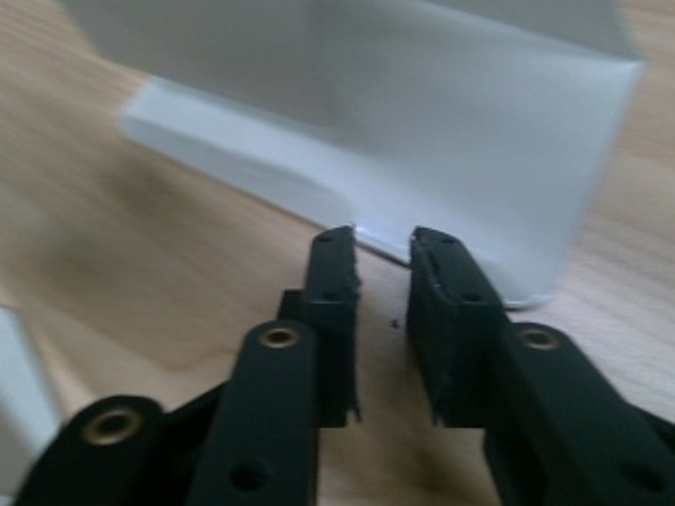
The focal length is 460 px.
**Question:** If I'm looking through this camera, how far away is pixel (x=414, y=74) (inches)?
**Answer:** Around 5.4in

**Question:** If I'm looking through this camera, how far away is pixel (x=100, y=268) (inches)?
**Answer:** Around 5.0in

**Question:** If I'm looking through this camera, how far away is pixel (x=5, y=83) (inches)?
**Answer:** Around 6.4in

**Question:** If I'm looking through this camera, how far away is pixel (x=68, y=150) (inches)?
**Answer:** Around 5.8in

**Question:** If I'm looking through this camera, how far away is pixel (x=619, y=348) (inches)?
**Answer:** Around 4.0in

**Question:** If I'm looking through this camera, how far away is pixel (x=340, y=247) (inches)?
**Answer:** Around 3.6in

